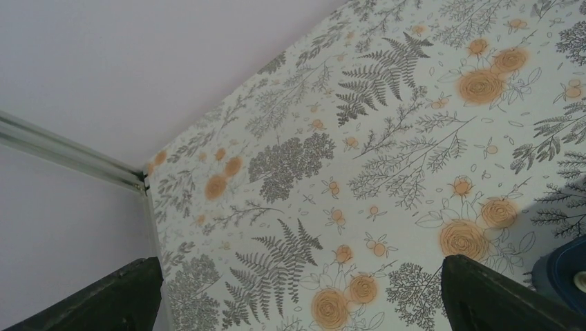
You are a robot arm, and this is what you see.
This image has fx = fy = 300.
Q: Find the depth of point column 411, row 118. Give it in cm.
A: About 34.7 cm
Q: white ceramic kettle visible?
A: No
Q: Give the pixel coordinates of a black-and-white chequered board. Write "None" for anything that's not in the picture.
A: None
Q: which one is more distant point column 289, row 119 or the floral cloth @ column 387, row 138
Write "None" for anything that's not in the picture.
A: Point column 289, row 119
